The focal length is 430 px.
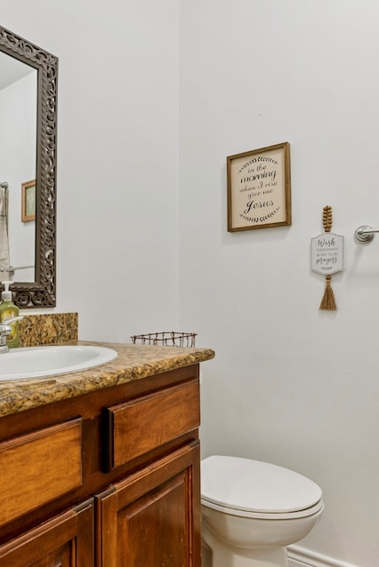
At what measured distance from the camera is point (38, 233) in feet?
4.42

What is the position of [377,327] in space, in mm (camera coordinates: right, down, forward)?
(689, 159, 1601)

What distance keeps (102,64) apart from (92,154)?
0.38 m

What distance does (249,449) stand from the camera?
1887mm

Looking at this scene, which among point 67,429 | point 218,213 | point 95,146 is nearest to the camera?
point 67,429

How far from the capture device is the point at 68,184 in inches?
57.9

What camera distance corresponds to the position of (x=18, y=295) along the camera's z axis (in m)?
1.29

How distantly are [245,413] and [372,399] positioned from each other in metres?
0.54

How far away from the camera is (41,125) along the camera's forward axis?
1.37 m

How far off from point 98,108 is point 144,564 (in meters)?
1.47

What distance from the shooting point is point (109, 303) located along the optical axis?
166 centimetres

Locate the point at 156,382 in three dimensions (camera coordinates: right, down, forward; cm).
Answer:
(-8, 23, 98)

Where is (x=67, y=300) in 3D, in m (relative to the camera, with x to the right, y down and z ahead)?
(-0.42, 0.06, 1.47)

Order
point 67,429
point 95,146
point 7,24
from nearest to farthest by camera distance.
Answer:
point 67,429
point 7,24
point 95,146

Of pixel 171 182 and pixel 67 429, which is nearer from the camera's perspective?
pixel 67 429

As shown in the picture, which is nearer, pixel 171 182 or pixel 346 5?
pixel 346 5

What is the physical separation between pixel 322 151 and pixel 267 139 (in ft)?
0.85

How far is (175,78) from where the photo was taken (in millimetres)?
2103

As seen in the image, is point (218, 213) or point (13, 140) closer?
point (13, 140)

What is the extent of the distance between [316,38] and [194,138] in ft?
2.19

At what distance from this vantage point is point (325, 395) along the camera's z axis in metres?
1.71

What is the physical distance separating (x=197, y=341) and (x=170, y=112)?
112cm

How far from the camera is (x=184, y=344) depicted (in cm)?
200
